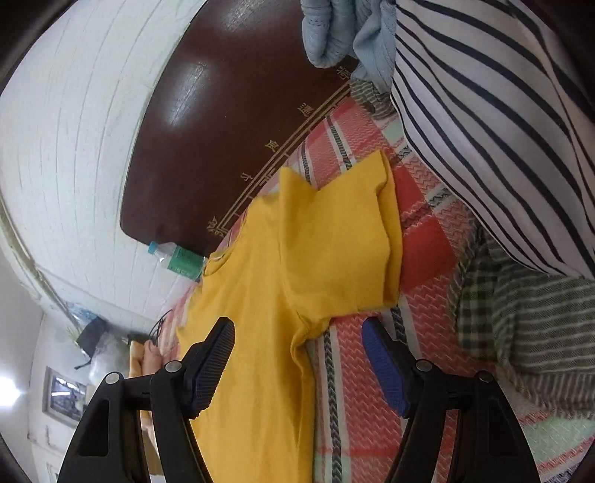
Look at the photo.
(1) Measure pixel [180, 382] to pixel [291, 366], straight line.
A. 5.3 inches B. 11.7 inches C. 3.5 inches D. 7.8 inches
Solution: C.
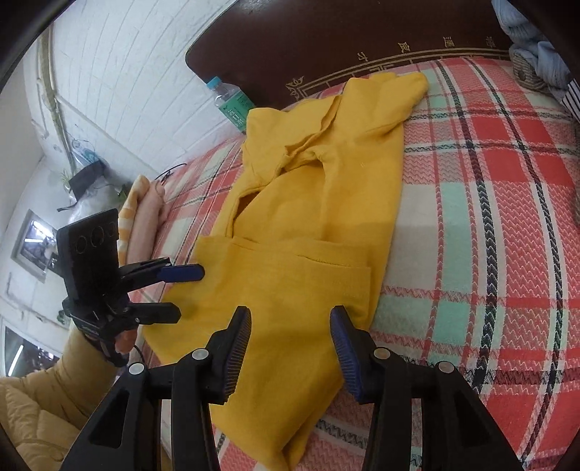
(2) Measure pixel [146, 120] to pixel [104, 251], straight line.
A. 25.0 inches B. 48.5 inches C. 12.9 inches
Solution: A.
